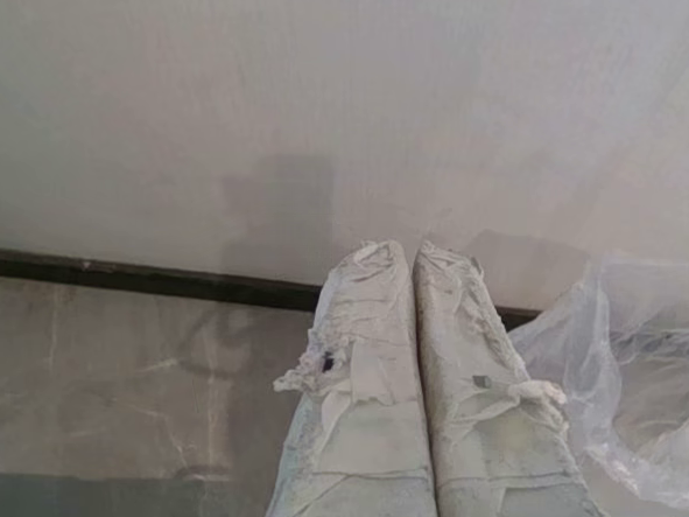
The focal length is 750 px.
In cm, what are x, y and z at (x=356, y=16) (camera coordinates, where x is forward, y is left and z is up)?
(38.0, -0.5, 11.8)

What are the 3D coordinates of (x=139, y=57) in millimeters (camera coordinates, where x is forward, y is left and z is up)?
(432, 116, 112)

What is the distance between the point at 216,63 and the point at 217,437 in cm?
38.8

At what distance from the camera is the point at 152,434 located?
70.1cm

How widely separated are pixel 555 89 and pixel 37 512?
57.2 centimetres

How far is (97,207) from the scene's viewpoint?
625mm

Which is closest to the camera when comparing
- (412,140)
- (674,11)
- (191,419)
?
(674,11)

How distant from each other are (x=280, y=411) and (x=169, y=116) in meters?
0.331

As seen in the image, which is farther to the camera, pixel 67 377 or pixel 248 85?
pixel 67 377

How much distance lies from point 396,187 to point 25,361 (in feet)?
1.413

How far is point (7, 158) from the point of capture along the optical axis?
1.851 ft

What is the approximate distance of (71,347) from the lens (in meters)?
0.738

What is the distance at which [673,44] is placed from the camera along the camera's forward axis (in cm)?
37.1

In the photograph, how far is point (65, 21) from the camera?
413 mm

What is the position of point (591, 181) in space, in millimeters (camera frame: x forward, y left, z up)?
(492, -159, 49)

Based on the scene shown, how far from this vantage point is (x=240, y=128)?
1.602ft

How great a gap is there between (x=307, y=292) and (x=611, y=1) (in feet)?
1.470

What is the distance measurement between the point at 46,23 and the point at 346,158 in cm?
19.5

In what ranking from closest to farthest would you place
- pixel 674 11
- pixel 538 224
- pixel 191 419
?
1. pixel 674 11
2. pixel 538 224
3. pixel 191 419

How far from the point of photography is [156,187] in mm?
578

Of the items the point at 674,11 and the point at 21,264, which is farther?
the point at 21,264

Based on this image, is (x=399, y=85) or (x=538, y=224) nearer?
(x=399, y=85)

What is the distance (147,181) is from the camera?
0.572 metres
